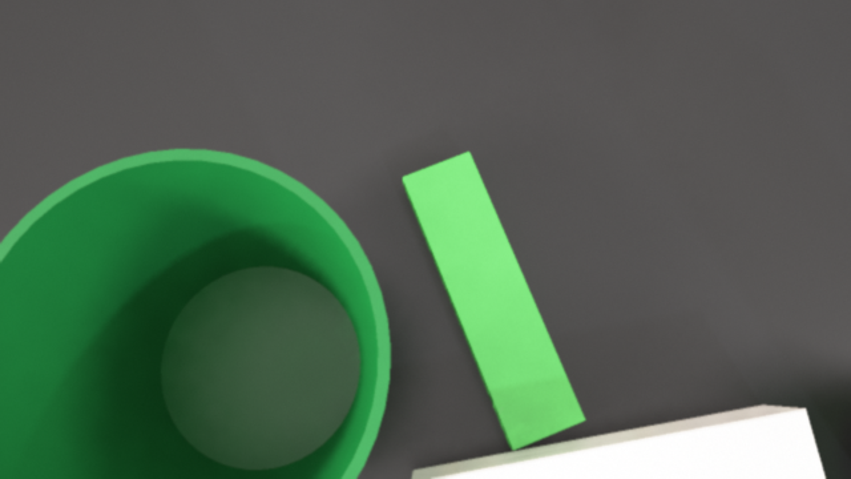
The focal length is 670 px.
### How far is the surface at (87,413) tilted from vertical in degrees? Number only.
9

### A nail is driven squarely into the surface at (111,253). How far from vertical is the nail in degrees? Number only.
81

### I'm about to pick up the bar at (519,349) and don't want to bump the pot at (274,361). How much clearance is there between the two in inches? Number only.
1.4

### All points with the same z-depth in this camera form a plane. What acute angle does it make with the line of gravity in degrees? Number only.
78

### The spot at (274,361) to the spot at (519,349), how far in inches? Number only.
4.0

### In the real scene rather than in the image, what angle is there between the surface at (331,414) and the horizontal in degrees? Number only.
0

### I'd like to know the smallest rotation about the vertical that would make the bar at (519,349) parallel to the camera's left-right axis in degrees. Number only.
68

